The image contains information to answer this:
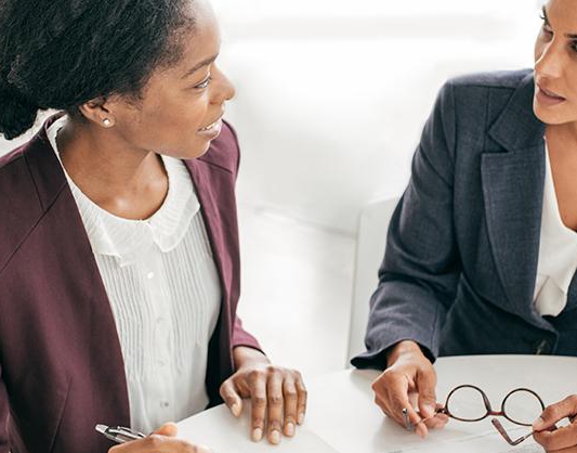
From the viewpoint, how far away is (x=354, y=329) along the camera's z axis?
1.83m

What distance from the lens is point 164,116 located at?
124 centimetres

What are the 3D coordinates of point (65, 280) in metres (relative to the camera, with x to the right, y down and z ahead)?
(-0.29, 0.07, 1.23)

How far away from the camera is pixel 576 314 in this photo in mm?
1569

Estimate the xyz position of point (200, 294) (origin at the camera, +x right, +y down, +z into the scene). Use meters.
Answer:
(-0.13, 0.10, 1.43)

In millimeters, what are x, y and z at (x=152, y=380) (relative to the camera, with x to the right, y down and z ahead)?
(-202, 229, 1392)

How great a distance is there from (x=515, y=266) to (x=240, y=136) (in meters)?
2.64

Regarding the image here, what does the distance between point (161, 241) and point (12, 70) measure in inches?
12.9

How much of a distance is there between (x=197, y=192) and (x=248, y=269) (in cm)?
206

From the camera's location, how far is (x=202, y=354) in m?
1.47

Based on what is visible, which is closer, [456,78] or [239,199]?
[456,78]

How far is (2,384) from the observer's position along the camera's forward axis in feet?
4.02

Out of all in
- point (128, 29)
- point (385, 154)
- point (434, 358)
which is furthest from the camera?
point (385, 154)

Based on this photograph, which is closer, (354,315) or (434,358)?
(434,358)

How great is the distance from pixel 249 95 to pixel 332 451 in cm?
296

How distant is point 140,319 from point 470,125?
0.64m

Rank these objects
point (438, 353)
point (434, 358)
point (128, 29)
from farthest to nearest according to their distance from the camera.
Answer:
point (438, 353), point (434, 358), point (128, 29)

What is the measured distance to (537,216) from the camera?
152 cm

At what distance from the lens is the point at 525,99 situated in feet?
5.11

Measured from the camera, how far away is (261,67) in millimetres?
3952

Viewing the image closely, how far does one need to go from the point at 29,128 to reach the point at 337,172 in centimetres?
249

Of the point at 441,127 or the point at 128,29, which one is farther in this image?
the point at 441,127

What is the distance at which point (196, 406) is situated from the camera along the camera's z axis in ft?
4.96
